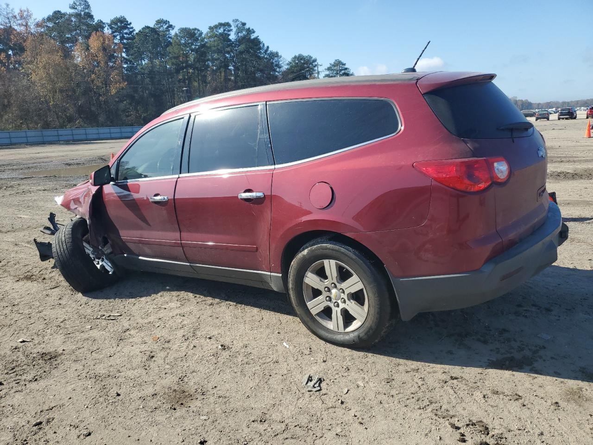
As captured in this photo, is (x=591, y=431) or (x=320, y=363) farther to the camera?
(x=320, y=363)

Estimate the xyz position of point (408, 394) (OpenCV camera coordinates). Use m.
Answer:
(0.69, 1.05, 2.79)

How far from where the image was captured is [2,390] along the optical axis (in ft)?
10.3

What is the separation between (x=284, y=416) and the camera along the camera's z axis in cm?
266

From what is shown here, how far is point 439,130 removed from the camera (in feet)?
9.44

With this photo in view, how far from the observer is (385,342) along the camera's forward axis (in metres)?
3.42

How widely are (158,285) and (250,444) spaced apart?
114 inches

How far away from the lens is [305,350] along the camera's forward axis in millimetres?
3402

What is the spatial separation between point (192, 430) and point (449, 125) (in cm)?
241

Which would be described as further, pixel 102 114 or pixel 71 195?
pixel 102 114

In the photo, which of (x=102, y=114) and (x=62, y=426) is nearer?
(x=62, y=426)

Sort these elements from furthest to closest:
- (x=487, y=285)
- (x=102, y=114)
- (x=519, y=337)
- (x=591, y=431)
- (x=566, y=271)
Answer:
1. (x=102, y=114)
2. (x=566, y=271)
3. (x=519, y=337)
4. (x=487, y=285)
5. (x=591, y=431)

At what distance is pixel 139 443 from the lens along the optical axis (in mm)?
2523

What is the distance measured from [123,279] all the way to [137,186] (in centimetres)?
135

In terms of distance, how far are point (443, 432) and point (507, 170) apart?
1.63 metres

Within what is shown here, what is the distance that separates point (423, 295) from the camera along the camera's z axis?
2.93 metres

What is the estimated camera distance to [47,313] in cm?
441

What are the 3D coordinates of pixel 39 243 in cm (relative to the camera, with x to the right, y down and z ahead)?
(-308, 25, 545)

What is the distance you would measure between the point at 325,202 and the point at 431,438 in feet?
5.13

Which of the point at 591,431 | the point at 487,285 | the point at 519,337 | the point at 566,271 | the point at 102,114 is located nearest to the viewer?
the point at 591,431

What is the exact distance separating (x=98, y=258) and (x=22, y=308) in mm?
857

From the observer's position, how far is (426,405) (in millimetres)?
2668

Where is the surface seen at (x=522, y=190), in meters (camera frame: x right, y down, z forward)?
(1.54, -0.22, 3.10)
